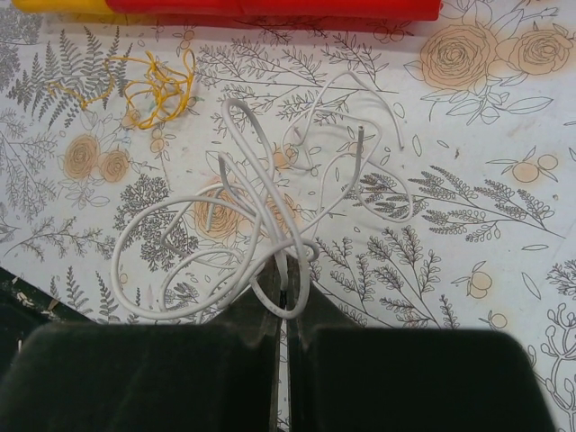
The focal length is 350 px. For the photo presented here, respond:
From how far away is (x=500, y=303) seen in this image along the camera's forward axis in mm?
173

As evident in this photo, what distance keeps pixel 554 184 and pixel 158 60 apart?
283 mm

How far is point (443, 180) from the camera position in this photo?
0.631ft

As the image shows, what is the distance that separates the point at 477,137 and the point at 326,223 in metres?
0.095

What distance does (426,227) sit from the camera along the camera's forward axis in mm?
191

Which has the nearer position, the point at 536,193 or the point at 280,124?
the point at 536,193

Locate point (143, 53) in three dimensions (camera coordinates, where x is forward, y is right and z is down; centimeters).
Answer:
(29.1, -12.0, -13.8)

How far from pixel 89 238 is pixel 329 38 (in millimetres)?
232

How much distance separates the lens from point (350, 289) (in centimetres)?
20.0

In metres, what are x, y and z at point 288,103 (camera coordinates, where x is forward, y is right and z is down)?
(0.234, 0.000, -0.078)

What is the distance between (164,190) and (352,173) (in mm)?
137

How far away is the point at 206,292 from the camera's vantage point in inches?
9.10

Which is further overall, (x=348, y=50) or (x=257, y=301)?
(x=348, y=50)

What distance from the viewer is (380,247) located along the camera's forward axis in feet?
0.649

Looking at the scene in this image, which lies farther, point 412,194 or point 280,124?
point 280,124

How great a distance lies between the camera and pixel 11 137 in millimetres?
334

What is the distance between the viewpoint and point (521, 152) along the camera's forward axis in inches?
7.13
